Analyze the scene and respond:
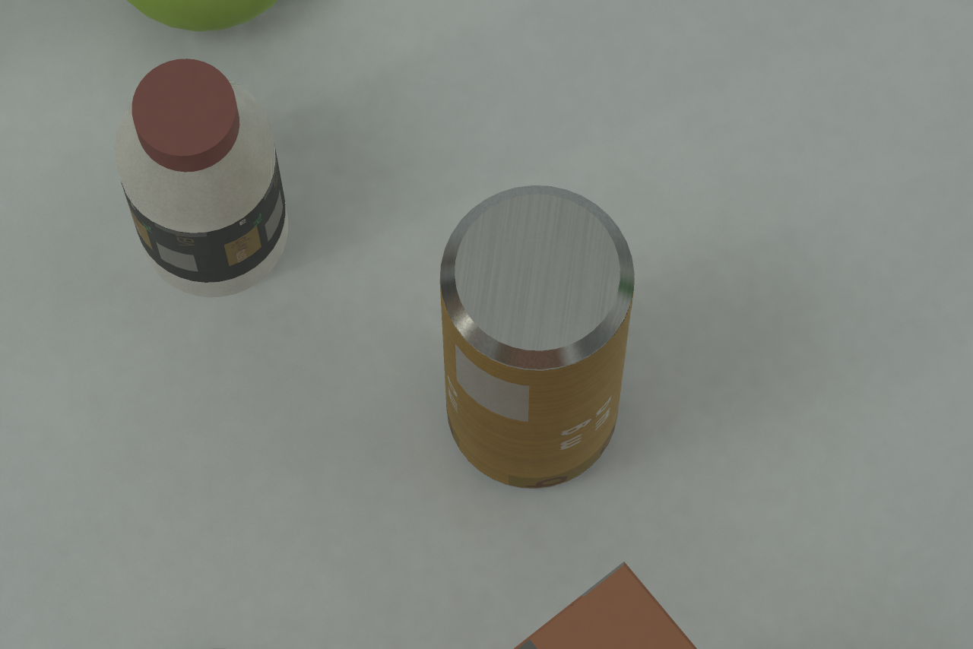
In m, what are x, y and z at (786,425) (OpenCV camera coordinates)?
(0.093, 0.031, 0.990)

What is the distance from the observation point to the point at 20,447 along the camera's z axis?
0.989m

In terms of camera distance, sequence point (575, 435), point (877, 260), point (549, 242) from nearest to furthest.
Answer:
point (549, 242) → point (575, 435) → point (877, 260)

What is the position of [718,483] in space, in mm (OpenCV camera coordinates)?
(72, 49, 984)

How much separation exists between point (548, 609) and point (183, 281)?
0.153 m

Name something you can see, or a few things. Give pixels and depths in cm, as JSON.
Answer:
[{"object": "can", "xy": [534, 333], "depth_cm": 85.9}]

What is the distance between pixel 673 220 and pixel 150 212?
0.571ft

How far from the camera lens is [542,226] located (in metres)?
0.868

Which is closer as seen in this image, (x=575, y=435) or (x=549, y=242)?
(x=549, y=242)

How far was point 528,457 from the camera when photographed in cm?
94.5

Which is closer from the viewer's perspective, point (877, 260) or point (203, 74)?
point (203, 74)

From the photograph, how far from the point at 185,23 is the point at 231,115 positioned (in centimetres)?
9.7

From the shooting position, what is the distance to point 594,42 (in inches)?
40.53

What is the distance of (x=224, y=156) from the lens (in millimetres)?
923

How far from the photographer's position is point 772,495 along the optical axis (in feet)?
3.226

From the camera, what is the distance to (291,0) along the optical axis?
103.4 cm

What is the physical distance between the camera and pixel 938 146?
3.341 ft
